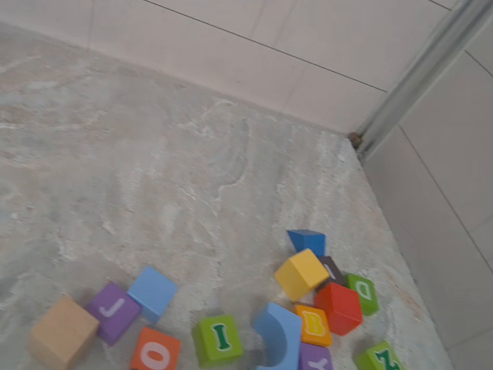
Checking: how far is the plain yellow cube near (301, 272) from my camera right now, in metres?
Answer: 0.314 m from the camera.
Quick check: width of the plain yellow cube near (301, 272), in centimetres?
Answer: Close to 4.2 cm.
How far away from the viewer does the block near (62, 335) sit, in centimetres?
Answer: That's 21.6 cm.
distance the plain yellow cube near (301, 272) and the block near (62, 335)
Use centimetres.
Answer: I get 20.2 cm.
